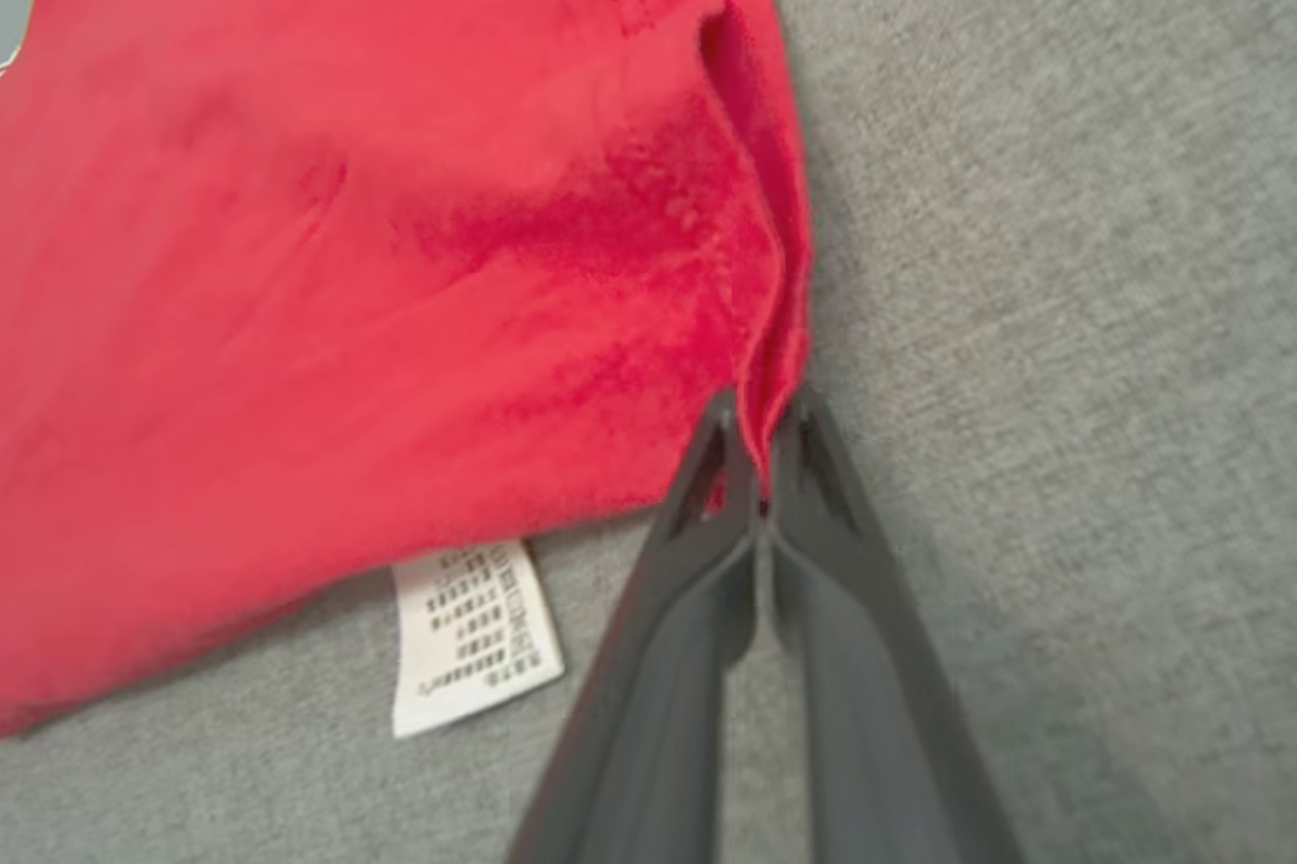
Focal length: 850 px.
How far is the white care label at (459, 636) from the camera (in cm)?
11.5
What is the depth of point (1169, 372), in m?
0.079
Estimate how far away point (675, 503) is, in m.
0.081
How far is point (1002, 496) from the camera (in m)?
0.084
